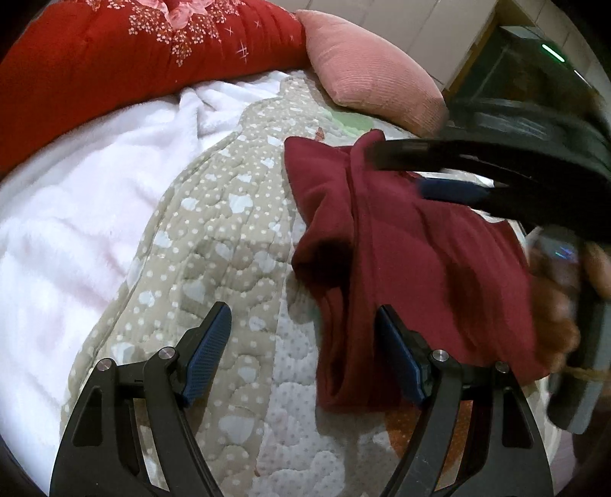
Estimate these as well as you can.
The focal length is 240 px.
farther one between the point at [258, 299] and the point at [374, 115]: The point at [374, 115].
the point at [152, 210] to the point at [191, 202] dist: 2.8cm.
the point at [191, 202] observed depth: 13.7cm.
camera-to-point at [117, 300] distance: 8.8cm.
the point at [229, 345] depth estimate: 10.3cm.
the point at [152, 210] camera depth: 13.0cm.
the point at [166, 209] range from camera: 12.6cm.
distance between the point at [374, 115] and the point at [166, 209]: 39.5cm.
